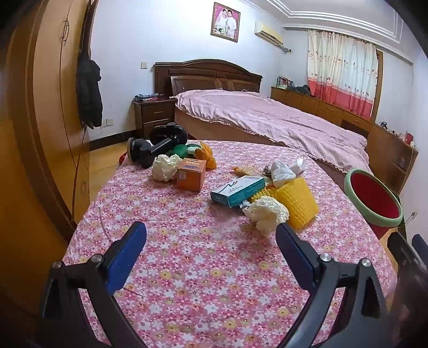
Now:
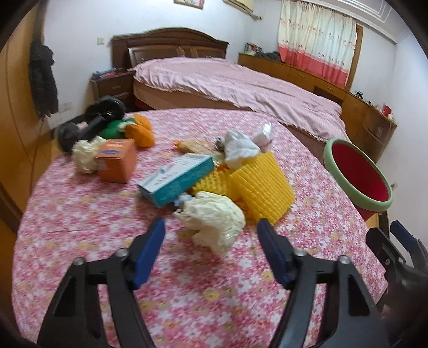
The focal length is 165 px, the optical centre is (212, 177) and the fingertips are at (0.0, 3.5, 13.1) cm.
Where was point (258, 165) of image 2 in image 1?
[295, 184]
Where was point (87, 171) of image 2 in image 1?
[165, 179]
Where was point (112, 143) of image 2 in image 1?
[189, 160]
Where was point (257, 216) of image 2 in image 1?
[292, 218]
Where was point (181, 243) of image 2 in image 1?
[243, 232]
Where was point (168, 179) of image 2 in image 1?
[236, 189]
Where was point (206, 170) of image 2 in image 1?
[260, 187]
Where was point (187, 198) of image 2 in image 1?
[248, 204]
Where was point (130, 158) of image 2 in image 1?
[203, 174]
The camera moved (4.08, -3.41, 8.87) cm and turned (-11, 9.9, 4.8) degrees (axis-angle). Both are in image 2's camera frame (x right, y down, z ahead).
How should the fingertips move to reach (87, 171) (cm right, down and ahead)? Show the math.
Match in image 1: (165, 179)
Lens distortion: too large to triangulate
Depth ≈ 18.6 cm
Right of the camera ≈ -17.9 cm
Down from the camera ≈ -0.8 cm
From the fingertips = (right, down, depth) − fingertips = (-17.9, -0.8, 18.6) − (0.0, 3.5, 13.1) = (-17.9, -4.3, 5.5) cm
Between the fingers? no
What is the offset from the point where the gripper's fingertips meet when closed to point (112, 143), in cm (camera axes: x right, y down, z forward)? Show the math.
Match in image 1: (189, 160)
Lens distortion: too large to triangulate
Depth ≈ 19.6 cm
Right of the camera ≈ -13.9 cm
Down from the camera ≈ -4.7 cm
From the fingertips = (right, down, depth) − fingertips = (-13.9, -4.7, 19.6) − (0.0, 3.5, 13.1) = (-13.9, -8.2, 6.5) cm
Between the fingers? no
